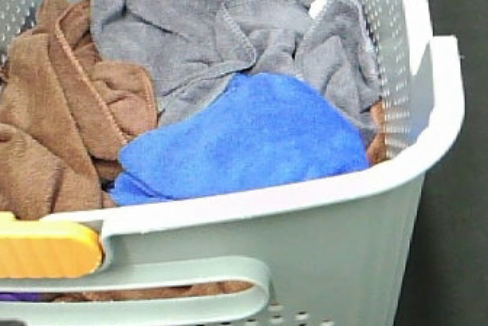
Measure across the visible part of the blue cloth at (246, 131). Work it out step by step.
Real size: about 13.5 cm
Opposite edges: (121, 152), (343, 115)
Size in the image = sqrt((343 - 121)^2 + (152 - 115)^2) = 225 px
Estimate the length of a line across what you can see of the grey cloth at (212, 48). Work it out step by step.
Real size: about 18.5 cm
Opposite edges: (94, 38), (376, 64)
Size in the image = sqrt((376 - 94)^2 + (64 - 38)^2) = 283 px
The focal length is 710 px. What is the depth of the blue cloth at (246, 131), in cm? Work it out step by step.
Distance from the camera = focal length * real size / size in the image = 710 * 13.5 / 225 = 42.6 cm
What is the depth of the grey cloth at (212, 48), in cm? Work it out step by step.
Distance from the camera = focal length * real size / size in the image = 710 * 18.5 / 283 = 46.4 cm
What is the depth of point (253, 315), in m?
0.263
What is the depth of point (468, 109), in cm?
50.2
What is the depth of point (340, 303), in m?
0.281
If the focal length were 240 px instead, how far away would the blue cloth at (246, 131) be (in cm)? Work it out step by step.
Distance from the camera = focal length * real size / size in the image = 240 * 13.5 / 225 = 14.4 cm
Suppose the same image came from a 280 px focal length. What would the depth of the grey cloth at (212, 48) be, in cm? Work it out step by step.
Distance from the camera = focal length * real size / size in the image = 280 * 18.5 / 283 = 18.3 cm
